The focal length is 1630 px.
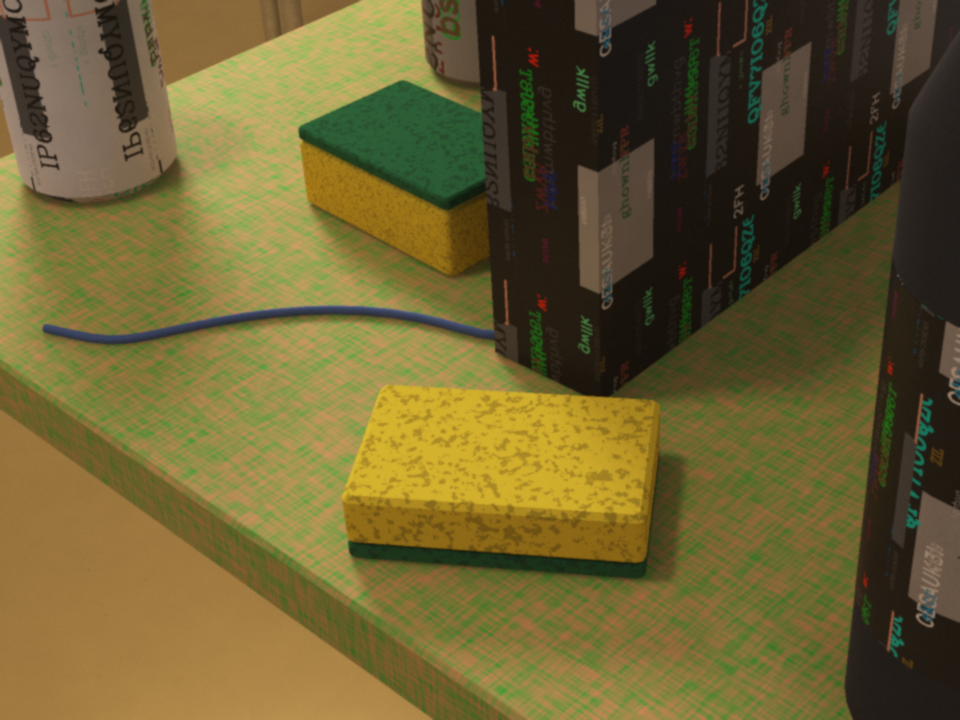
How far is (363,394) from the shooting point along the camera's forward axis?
2.017ft

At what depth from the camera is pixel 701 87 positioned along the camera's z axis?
574mm

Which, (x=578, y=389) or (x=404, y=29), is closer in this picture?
(x=578, y=389)

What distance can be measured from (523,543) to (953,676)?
5.87 inches

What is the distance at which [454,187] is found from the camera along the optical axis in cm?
66.2

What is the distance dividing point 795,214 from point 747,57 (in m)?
0.094

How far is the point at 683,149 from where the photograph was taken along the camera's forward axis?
0.580 meters

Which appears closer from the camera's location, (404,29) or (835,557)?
(835,557)

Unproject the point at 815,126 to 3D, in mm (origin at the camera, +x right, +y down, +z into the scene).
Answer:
(133, -93, 647)

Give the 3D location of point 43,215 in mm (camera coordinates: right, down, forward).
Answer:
(-198, -66, 739)

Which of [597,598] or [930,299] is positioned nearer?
[930,299]

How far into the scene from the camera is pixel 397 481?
530 millimetres

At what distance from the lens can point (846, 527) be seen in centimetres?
54.0

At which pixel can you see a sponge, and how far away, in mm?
[506,481], 527 mm

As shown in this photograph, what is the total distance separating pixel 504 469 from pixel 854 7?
24.4cm

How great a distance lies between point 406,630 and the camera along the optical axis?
0.512 m

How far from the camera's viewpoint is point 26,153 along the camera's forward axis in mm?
735

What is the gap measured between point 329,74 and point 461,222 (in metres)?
0.212
